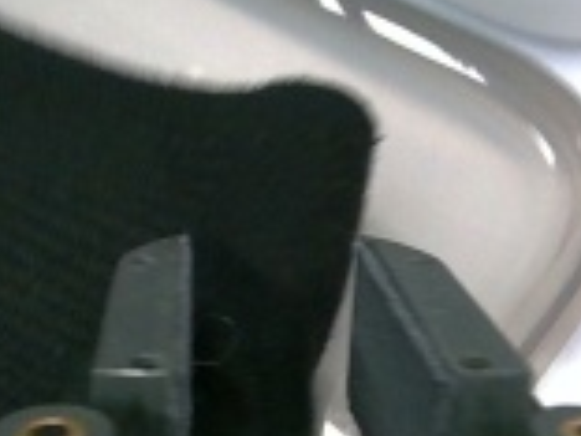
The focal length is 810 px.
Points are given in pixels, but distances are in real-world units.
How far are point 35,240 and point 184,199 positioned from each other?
0.027m

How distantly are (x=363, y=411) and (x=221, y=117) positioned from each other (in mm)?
77

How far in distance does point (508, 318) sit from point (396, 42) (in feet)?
0.208

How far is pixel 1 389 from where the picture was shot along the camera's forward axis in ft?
0.372

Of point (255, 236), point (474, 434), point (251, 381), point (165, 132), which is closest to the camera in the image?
point (474, 434)

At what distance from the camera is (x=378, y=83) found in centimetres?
16.3

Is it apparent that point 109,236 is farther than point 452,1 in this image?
No

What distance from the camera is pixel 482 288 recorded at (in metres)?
0.138

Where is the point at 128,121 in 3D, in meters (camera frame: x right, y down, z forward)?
(-0.032, -0.019, 0.159)

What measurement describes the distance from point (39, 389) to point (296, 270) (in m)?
0.042

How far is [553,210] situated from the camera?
145mm

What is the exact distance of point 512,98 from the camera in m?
0.158

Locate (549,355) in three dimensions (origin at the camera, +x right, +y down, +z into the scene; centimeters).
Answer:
(4.0, 2.2, 13.1)

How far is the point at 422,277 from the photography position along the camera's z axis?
93 millimetres

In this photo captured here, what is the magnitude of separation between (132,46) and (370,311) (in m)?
0.102

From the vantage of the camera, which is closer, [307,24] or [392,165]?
[392,165]

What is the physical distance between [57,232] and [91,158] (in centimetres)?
2.0

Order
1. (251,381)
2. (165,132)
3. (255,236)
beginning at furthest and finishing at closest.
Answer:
(165,132) > (255,236) > (251,381)

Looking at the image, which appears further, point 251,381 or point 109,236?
point 109,236

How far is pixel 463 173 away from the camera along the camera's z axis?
15.1 cm

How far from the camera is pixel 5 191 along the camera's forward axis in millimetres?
147

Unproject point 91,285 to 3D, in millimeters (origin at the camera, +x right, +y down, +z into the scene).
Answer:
(-33, 11, 129)

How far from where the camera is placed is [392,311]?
8.6cm
